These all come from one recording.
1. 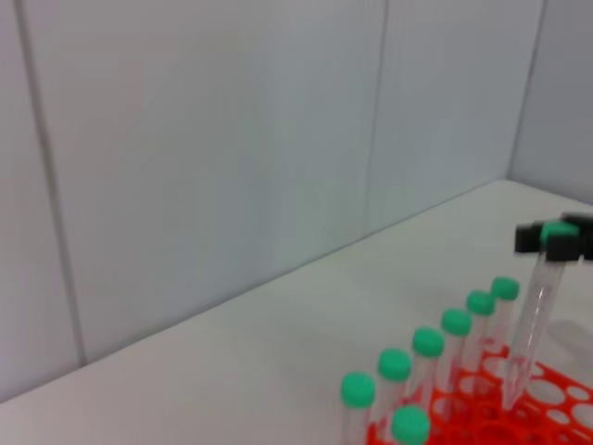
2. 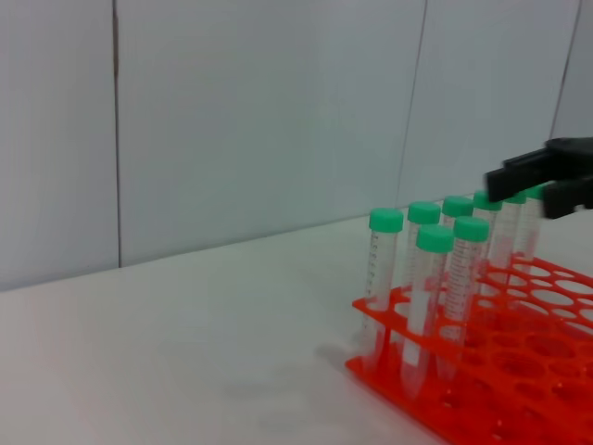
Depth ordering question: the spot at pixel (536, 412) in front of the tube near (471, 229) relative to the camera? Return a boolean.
true
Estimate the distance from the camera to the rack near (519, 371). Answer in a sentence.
It's about 0.319 metres away.
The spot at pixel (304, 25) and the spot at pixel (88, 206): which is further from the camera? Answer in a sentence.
It would be the spot at pixel (304, 25).
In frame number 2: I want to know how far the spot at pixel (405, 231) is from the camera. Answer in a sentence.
That's 0.686 metres.
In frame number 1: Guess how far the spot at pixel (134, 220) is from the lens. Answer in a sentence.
I'd estimate 0.489 metres.
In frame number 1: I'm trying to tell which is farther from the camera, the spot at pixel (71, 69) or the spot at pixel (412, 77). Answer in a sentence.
The spot at pixel (412, 77), it's more distant.
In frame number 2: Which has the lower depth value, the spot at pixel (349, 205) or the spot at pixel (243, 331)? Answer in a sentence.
Pretty sure it's the spot at pixel (243, 331).
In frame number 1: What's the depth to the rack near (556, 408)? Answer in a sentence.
Its depth is about 0.417 metres.
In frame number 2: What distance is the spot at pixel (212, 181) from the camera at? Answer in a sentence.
The spot at pixel (212, 181) sits about 0.562 metres away.
